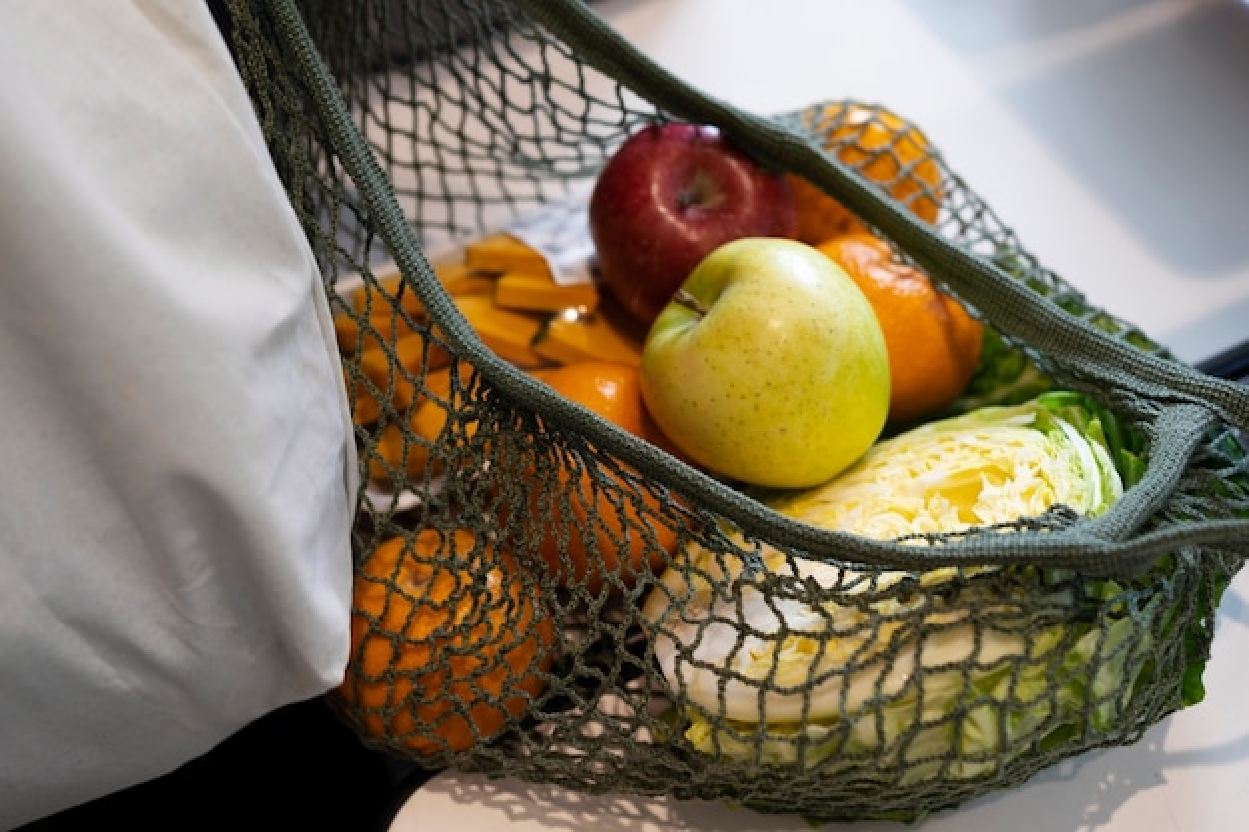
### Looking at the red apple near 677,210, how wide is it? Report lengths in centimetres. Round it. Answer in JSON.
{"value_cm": 7}

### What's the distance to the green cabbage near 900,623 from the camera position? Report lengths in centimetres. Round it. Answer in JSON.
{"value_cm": 57}

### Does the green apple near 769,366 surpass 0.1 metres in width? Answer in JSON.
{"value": false}

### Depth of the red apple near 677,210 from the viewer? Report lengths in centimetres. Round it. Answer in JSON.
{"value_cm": 69}

